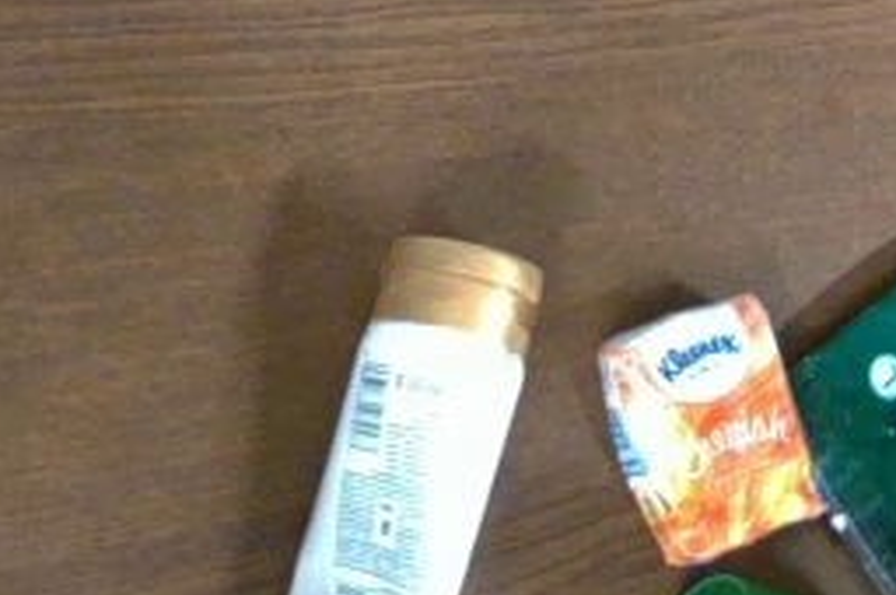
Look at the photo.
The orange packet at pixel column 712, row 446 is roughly 6 cm across.
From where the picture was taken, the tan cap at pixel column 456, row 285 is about 32 cm away.
